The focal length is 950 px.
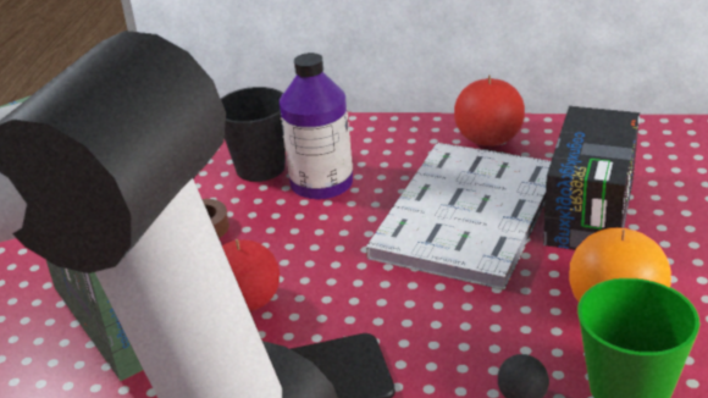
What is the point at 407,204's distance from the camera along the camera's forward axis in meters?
0.972

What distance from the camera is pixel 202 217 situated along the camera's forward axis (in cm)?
52.1

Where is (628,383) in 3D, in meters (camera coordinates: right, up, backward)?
(0.201, -0.136, -0.719)

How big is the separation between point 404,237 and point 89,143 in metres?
0.523

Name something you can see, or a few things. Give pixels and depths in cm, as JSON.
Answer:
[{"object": "bottle", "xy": [316, 131], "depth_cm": 97.0}, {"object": "book", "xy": [464, 215], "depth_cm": 95.0}, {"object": "cup", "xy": [255, 138], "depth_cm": 101.3}, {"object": "ball", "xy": [523, 380], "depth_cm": 74.0}]

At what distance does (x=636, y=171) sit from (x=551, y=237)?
0.163 metres

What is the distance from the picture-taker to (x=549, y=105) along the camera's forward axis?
1.383 m

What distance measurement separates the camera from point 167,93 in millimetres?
487

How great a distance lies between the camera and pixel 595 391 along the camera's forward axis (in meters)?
0.755

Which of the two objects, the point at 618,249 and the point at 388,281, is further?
the point at 388,281

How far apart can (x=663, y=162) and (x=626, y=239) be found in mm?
256

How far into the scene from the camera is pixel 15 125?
445 mm

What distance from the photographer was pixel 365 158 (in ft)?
3.542

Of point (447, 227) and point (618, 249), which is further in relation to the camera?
point (447, 227)

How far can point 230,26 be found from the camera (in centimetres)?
138.3

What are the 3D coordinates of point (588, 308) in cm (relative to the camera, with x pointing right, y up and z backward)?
(18.2, -8.4, -75.3)

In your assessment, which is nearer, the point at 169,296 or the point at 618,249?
the point at 169,296

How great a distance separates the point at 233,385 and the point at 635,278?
360mm
